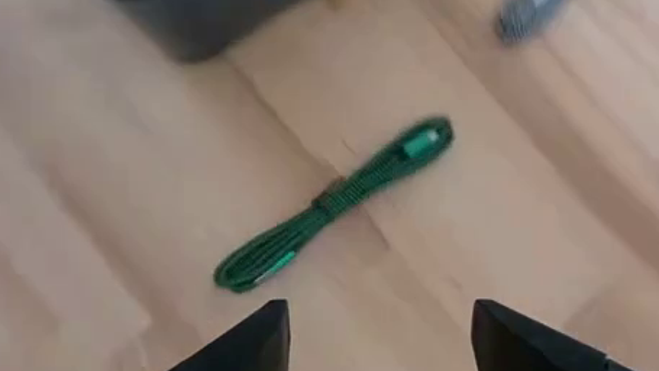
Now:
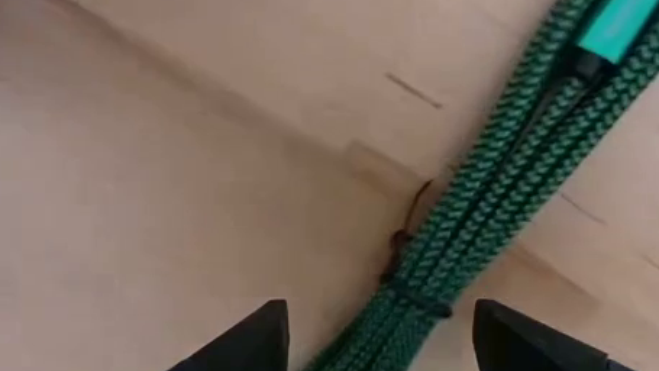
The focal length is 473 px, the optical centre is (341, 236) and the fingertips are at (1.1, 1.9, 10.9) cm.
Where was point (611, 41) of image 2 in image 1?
[412, 151]
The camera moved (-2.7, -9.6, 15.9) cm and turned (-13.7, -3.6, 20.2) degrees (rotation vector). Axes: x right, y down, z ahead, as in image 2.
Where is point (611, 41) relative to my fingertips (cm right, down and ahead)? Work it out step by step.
Same point in image 1: (412, 151)
Lens distortion: small
Corrected for the turn = (412, 151) rotated by (13.7, 3.6, -20.2) degrees = (391, 0)
Parallax in x = 391 - 611 = -220 px
Pixels from centre = 391 - 341 = 50 px
Depth = (focal length * move right - pixels from centre * move ahead) / parallax = (473 * (-2.7) - 50 * 15.9) / (-220) = (-1277.1 - 795) / (-220) = -2072.1 / (-220) = 9.4 cm
Right of the camera = (x - centre x) * depth / focal length = (611 - 341) * 9.4 / 473 = 5.4 cm
Down from the camera = (y - centre y) * depth / focal length = (41 - 236) * 9.4 / 473 = -3.9 cm
From the fingertips = (right, down, depth) - fingertips = (5.4, -3.9, 9.4) - (1.1, 1.9, 10.9) = (4.3, -5.8, -1.5) cm
Between the fingers? no
